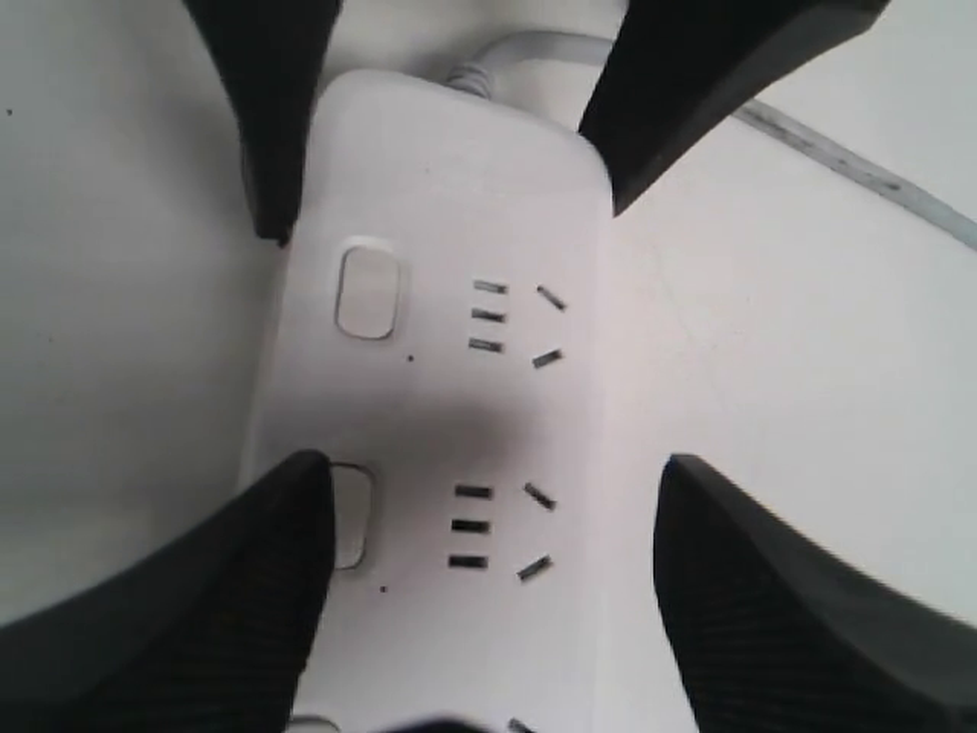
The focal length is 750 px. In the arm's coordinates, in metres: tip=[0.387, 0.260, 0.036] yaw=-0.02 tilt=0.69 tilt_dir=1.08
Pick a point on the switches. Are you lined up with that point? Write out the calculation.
Switches: at (367, 292)
Spot straight below the gripper: (456, 543)
Offset right in the picture ≈ -0.019 m
Offset up in the picture ≈ 0.046 m
Picture right, in the arm's axes = (cos(yaw), sin(yaw)) = (cos(-0.02), sin(-0.02)) = (1.000, -0.020)
Picture up, in the arm's axes = (-sin(yaw), cos(yaw)) = (0.020, 1.000)
Move = offset right × picture right + offset up × picture up = -0.019 × (1.000, -0.020) + 0.046 × (0.020, 1.000) = (-0.018, 0.046) m
Target = tip + move = (0.387, 0.260) + (-0.018, 0.046) = (0.369, 0.306) m
Distance to move = √((-0.018)² + 0.046²) = 0.049 m
Lined up (within 0.02 m)? 0.049 ≥ 0.02, so no
